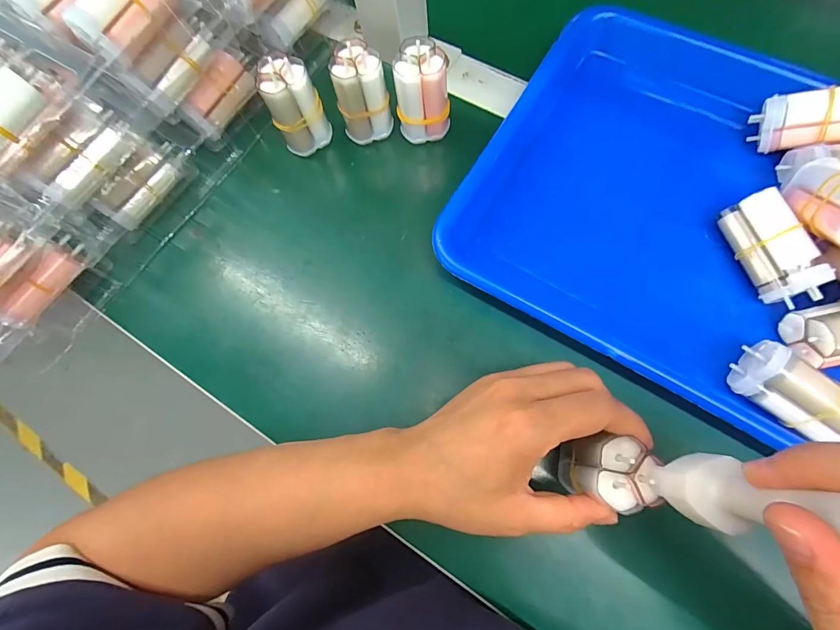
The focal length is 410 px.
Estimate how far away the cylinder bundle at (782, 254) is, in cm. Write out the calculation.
Edges: (754, 193), (818, 301)
Physical span ≈ 7.9 cm
Span in pixels = sqrt((818 - 754)^2 + (301 - 193)^2) = 126 px
Depth = focal length * physical span / span in pixels = 410 * 7.9 / 126 = 25.7 cm
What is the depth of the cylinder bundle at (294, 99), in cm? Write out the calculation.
Edges: (270, 55), (315, 152)
Physical span ≈ 8.0 cm
Span in pixels = sqrt((315 - 270)^2 + (152 - 55)^2) = 107 px
Depth = focal length * physical span / span in pixels = 410 * 8.0 / 107 = 30.7 cm
